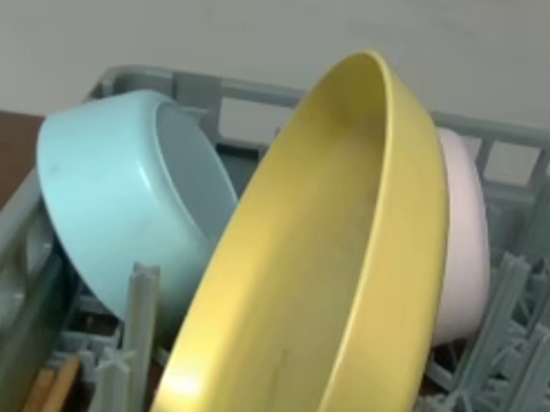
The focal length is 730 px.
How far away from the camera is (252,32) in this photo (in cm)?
57.4

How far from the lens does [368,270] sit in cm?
12.2

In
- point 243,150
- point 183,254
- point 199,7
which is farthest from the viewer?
point 199,7

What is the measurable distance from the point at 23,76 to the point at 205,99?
22.7 cm

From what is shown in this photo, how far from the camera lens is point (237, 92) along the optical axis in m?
0.430

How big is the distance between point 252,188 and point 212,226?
0.057 meters

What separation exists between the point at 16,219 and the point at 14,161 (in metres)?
0.268

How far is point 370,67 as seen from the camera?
0.608ft

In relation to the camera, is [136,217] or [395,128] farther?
[136,217]

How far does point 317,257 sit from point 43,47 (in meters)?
0.409

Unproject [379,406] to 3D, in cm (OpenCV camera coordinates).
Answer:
(1.7, 3.2, 11.5)

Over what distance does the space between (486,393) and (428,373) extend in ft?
0.098

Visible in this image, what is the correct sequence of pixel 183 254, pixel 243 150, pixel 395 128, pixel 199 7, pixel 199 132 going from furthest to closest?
pixel 199 7 > pixel 243 150 > pixel 199 132 > pixel 183 254 > pixel 395 128

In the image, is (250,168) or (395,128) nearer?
(395,128)

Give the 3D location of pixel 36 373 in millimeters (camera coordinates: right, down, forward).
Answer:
(-103, 72, 304)

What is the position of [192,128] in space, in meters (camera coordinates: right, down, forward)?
(-0.041, -0.039, 0.364)

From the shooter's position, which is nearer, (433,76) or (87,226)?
(87,226)

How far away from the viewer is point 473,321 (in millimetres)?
319

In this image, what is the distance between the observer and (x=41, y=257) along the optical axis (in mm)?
308

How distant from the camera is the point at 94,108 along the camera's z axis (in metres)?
0.322

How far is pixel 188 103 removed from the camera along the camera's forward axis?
1.417ft

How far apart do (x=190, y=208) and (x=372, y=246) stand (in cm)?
18.8

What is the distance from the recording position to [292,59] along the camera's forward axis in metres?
0.584
